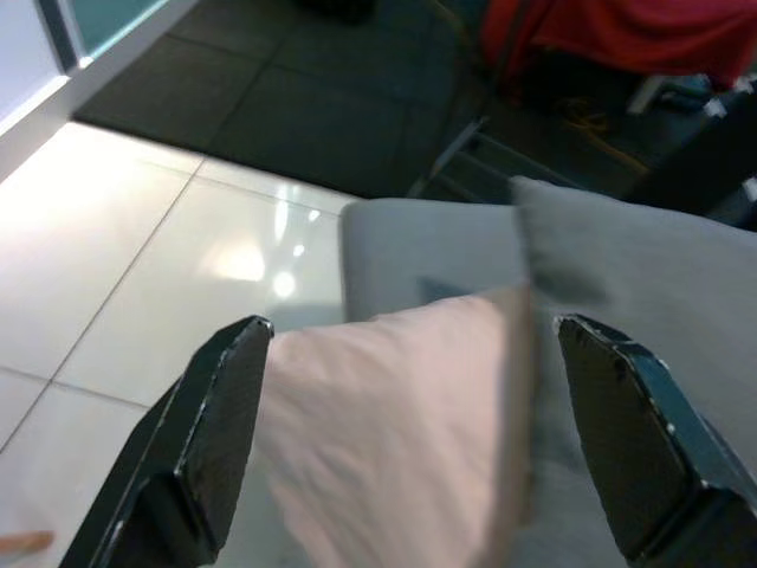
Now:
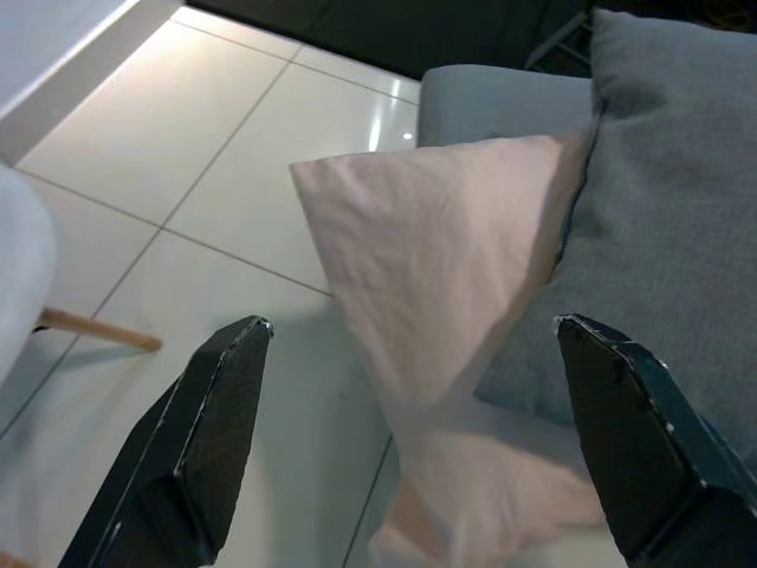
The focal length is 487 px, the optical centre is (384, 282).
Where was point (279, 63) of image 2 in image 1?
[182, 178]
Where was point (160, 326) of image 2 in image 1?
[50, 512]
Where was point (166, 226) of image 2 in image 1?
[56, 379]
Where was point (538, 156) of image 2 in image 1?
[482, 330]
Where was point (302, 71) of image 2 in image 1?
[205, 185]
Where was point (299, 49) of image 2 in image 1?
[202, 162]
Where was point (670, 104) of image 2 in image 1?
[611, 299]
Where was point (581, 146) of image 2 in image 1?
[523, 319]
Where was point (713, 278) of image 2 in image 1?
hidden
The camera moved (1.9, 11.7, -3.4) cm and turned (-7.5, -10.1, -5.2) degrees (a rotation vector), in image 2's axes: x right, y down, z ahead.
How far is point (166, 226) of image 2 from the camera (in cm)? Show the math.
Match in image 1: (56, 379)
Lens distortion: small
Corrected for the turn = (56, 379) rotated by (7.5, 10.1, 5.2) degrees = (168, 285)
Parallax in y = 285 - 226 = 59 px
Pixels from centre = 285 - 282 = 3 px
Depth = (focal length × move down - pixels from centre × move ahead) / parallax = (487 × 11.7 - 3 × (-3.4)) / 59 = (5697.9 - (-10.2)) / 59 = 5708.1 / 59 = 96.7 cm
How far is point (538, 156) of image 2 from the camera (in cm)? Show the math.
Match in image 1: (482, 330)
Lens distortion: small
Corrected for the turn = (482, 330) rotated by (7.5, 10.1, 5.2) degrees = (573, 280)
Parallax in y = 280 - 156 = 124 px
Pixels from centre = 280 - 282 = -2 px
Depth = (focal length × move down - pixels from centre × move ahead) / parallax = (487 × 11.7 - (-2) × (-3.4)) / 124 = (5697.9 - 6.8) / 124 = 5691.1 / 124 = 45.9 cm
